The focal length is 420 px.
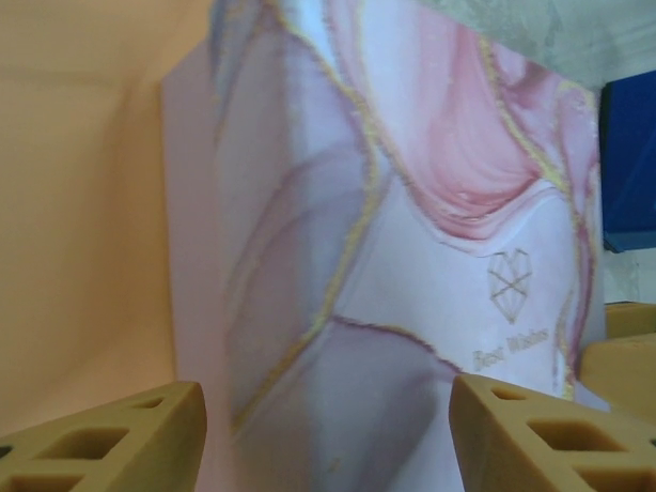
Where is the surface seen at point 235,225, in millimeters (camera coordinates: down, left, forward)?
(-4, 20, 88)

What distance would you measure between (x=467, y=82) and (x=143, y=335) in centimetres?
11.3

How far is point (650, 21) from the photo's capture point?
51.0 centimetres

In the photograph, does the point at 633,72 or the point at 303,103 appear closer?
the point at 303,103

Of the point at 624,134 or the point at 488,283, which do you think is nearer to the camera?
the point at 488,283

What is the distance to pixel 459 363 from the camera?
0.337 ft

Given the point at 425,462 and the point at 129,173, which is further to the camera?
the point at 129,173

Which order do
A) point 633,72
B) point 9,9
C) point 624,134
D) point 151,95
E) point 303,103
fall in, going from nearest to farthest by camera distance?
point 303,103 → point 9,9 → point 151,95 → point 624,134 → point 633,72

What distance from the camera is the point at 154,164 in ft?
0.399

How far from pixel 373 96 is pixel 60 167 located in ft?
0.269

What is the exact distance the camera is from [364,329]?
0.083m

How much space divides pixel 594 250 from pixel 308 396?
139 mm

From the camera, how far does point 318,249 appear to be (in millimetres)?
78

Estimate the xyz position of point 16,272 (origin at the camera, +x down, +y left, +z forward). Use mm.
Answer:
(6, 76, 99)

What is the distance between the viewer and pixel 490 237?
0.113 metres

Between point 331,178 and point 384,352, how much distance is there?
0.037 metres

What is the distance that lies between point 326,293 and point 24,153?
0.278 ft

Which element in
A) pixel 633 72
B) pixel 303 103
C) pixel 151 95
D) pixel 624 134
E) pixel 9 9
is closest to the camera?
pixel 303 103

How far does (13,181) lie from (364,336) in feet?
0.303

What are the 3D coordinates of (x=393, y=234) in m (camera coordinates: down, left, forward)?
(-0.002, -0.014, 0.089)

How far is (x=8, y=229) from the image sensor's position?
98 mm

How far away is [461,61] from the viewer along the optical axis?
106 mm

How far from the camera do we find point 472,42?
109 mm
